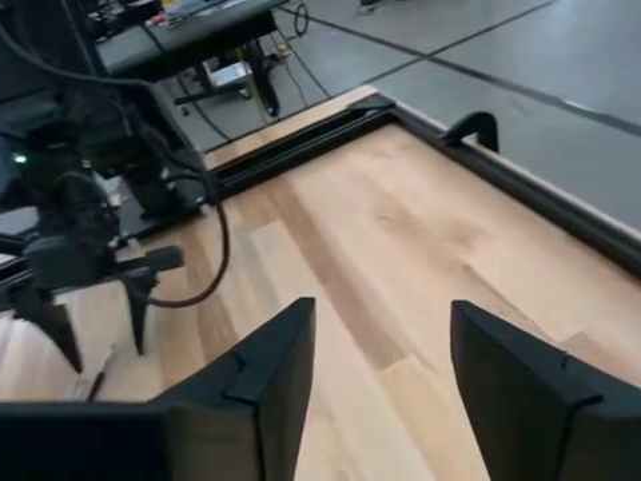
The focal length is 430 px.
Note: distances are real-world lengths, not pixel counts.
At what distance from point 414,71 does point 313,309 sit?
3.197 m

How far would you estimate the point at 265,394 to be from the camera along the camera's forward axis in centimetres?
6.4

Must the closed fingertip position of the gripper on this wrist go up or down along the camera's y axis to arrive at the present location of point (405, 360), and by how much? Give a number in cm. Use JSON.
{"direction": "down", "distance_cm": 7.9}

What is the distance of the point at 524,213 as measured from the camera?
0.440m

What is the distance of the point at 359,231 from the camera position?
495mm

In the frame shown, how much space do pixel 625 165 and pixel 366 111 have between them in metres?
1.587

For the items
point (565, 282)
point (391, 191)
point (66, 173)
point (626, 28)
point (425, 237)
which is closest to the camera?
point (565, 282)

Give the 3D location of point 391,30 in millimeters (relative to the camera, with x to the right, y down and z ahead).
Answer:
(633, -1856, 3796)

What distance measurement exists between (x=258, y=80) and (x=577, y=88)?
1822mm

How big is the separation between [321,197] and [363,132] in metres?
0.158

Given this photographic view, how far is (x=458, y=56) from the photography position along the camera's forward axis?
2.998 meters

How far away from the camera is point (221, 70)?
3500mm

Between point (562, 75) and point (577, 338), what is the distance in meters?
2.613

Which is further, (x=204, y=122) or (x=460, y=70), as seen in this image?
(x=204, y=122)

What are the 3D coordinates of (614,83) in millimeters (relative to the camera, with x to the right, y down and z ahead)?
(1557, -830, 2204)

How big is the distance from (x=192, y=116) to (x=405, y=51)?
1721 mm

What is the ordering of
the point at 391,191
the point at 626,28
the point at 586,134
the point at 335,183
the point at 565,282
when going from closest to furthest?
the point at 565,282 → the point at 391,191 → the point at 335,183 → the point at 586,134 → the point at 626,28

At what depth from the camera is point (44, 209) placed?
1.297 feet

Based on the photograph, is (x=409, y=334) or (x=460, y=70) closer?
(x=409, y=334)

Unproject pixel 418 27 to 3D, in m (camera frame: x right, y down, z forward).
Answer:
(0.843, -1.824, 3.671)

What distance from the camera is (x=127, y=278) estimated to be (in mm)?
428

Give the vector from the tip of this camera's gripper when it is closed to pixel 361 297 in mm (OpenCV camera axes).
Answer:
(24, 36, 311)

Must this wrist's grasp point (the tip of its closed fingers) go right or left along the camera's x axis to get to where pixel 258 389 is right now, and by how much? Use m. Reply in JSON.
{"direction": "left", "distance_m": 0.025}

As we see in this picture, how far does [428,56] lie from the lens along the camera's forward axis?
3.149m

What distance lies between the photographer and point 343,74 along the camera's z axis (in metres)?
3.311

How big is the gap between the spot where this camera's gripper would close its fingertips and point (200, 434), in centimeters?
7.1

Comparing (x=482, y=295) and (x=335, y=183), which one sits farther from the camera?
(x=335, y=183)
